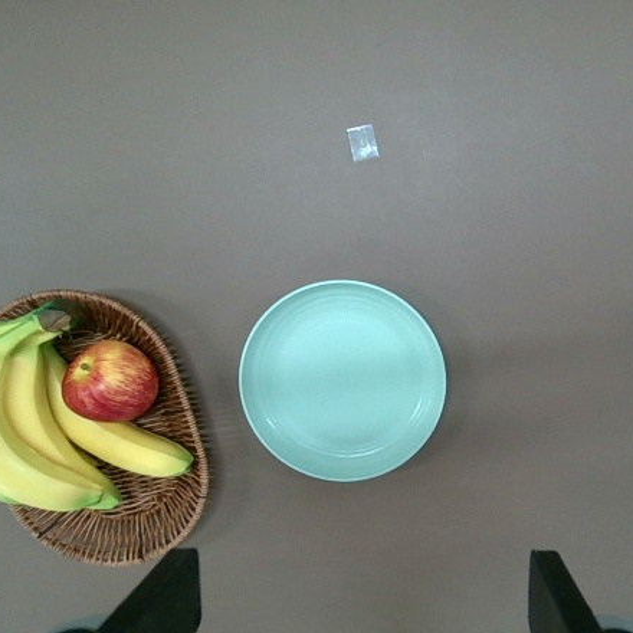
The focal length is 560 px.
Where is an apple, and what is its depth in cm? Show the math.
Position in the image: (111, 381)
Opposite edges: (72, 363), (151, 402)
Span in pixels = √((151 − 72)² + (402 − 363)²) = 88 px
Real span ≈ 7.5 cm
Distance = focal length × real span / span in pixels = 560 × 7.5 / 88 = 47.7 cm
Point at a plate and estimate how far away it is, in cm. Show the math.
Position in the image: (341, 360)
Opposite edges: (239, 381), (445, 381)
Span in pixels = 445 − 239 = 206 px
Real span ≈ 19.6 cm
Distance = focal length × real span / span in pixels = 560 × 19.6 / 206 = 53.3 cm
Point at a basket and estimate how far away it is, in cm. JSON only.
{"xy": [158, 511], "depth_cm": 56.5}
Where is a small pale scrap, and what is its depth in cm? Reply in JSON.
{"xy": [363, 144], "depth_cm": 51.3}
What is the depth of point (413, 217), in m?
0.53
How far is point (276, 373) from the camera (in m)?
0.55
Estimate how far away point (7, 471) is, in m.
0.45
